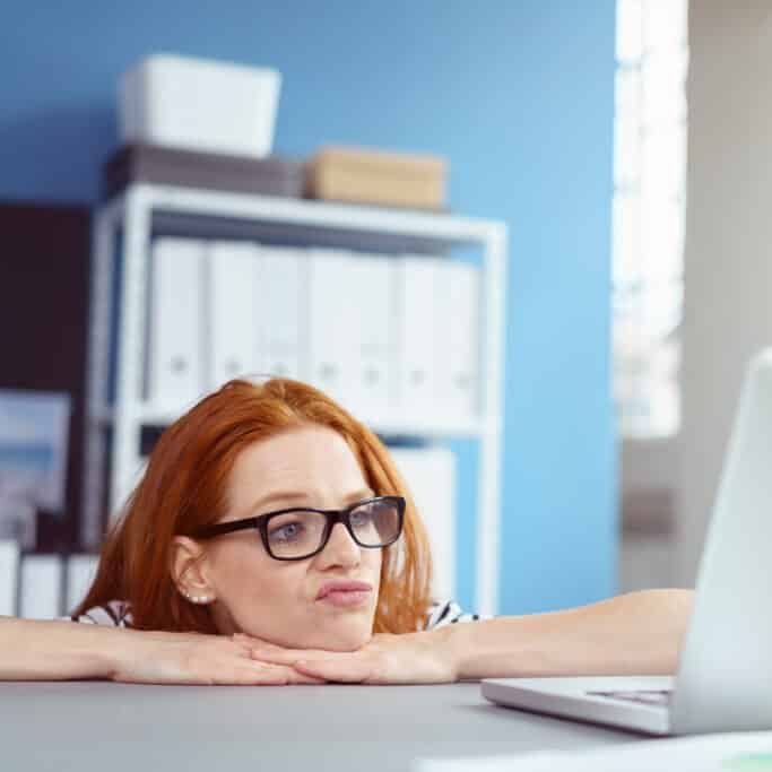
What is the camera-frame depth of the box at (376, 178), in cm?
355.6
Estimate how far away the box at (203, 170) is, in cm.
344.1
